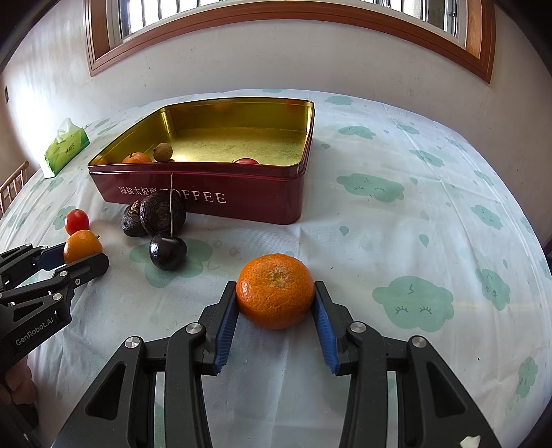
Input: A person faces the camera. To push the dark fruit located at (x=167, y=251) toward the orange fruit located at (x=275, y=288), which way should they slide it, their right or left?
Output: left
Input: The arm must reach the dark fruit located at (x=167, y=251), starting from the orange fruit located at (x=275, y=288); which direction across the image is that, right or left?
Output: left
